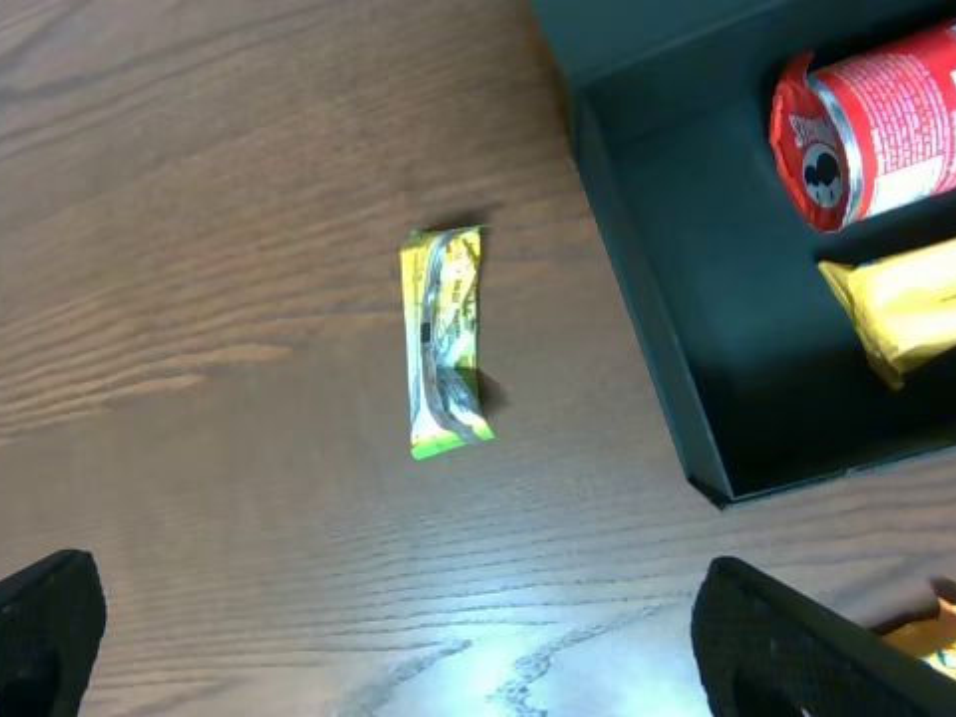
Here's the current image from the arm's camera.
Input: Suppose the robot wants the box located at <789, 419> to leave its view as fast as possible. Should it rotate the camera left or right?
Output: left
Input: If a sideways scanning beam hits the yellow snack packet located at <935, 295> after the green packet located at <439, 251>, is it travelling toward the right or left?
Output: right
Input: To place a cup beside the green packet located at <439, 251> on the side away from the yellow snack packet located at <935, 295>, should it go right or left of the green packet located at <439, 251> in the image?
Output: left
